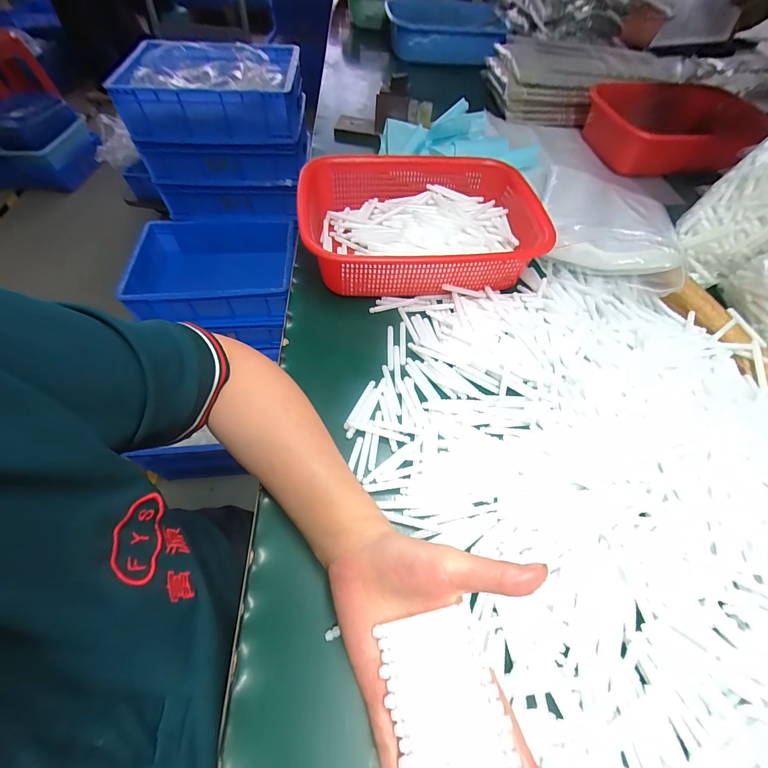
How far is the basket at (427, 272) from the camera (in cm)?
45.2
